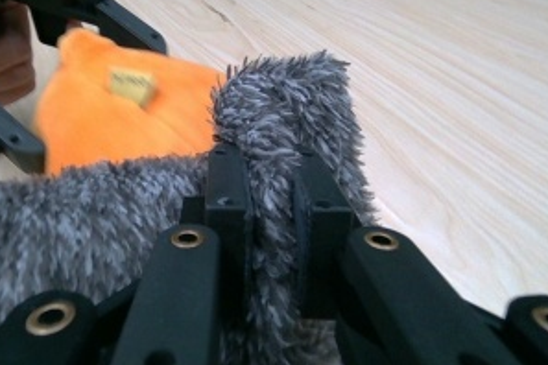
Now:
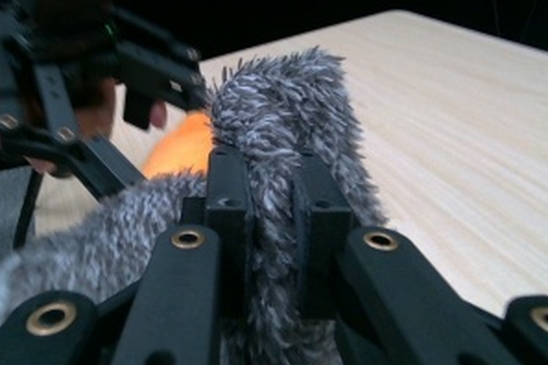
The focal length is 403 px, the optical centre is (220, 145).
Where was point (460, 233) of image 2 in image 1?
[408, 133]
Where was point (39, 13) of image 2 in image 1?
moved
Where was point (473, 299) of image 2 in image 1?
[417, 197]
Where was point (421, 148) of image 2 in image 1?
[373, 50]
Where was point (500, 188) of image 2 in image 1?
[451, 88]
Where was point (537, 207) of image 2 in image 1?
[486, 104]
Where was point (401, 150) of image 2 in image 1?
[352, 52]
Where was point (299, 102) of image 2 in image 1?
moved
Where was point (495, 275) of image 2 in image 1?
[440, 173]
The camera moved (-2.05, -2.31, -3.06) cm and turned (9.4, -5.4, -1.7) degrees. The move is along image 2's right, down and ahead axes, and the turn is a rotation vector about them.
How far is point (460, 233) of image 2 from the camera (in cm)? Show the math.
Match in image 1: (408, 133)
Lens distortion: small
With the camera's turn undone = (408, 133) rotated by (-9.4, 5.4, 1.7) degrees = (458, 207)
Parallax in y = 207 − 233 = -26 px
Pixels from centre = 207 − 145 = 62 px
Depth = (focal length × move down − pixels from centre × move ahead) ÷ parallax = (403 × (-2.31) − 62 × (-3.06)) ÷ (-26) = (-930.93 − (-189.72)) ÷ (-26) = -741.21 ÷ (-26) = 28.5 cm
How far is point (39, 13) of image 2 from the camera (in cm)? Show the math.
Match in image 1: it moved, so can't triangulate
Estimated depth ≈ 19.0 cm
